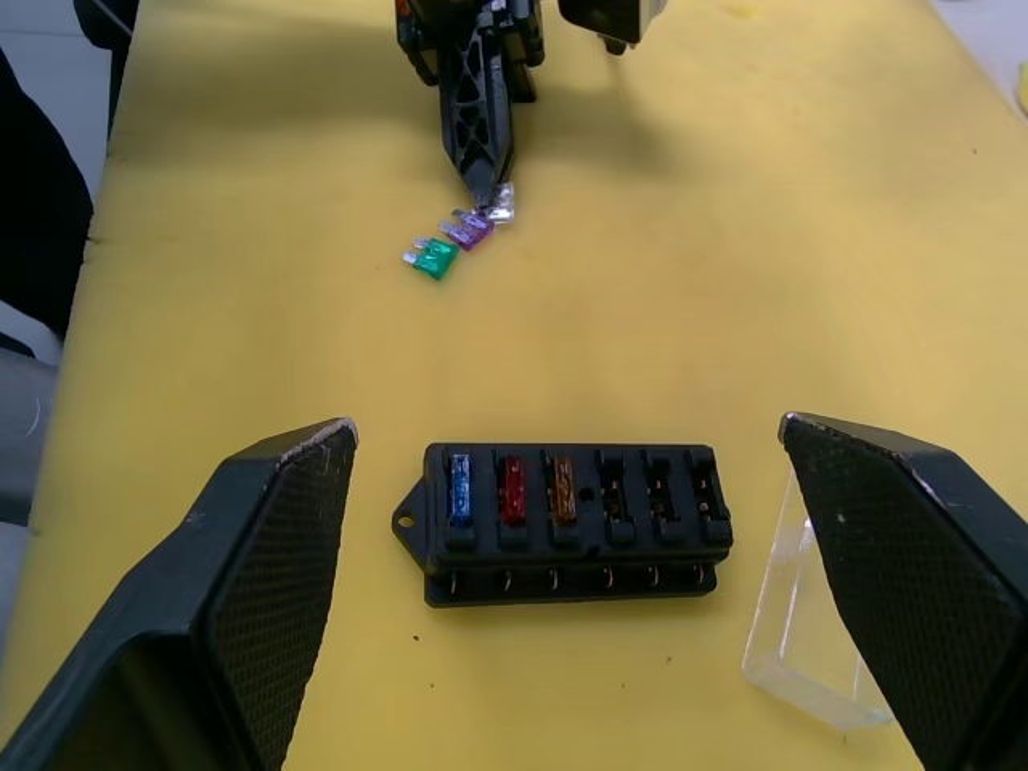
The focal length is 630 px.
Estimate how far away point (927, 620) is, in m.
0.069
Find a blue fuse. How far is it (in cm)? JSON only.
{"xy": [458, 461], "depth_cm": 18.4}
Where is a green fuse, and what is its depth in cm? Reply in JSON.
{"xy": [434, 257], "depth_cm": 25.0}
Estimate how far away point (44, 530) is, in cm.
18.5
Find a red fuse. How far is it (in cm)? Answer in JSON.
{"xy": [511, 509], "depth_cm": 17.8}
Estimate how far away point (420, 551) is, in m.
0.187
